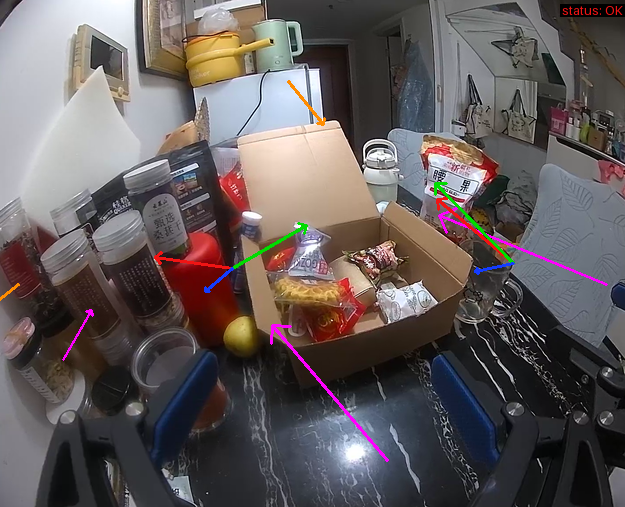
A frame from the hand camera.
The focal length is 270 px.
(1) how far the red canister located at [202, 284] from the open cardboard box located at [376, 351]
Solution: About 23.3 cm
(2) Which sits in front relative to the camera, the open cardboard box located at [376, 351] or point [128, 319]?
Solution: Point [128, 319]
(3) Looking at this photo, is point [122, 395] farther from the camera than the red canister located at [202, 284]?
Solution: No
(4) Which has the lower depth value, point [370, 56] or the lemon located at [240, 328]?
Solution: The lemon located at [240, 328]
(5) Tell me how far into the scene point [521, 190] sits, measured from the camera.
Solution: About 160.1 cm
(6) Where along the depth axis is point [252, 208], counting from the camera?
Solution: About 47.2 cm
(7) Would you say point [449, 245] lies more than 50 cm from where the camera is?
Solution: No
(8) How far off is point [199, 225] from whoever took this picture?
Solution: About 41.4 cm
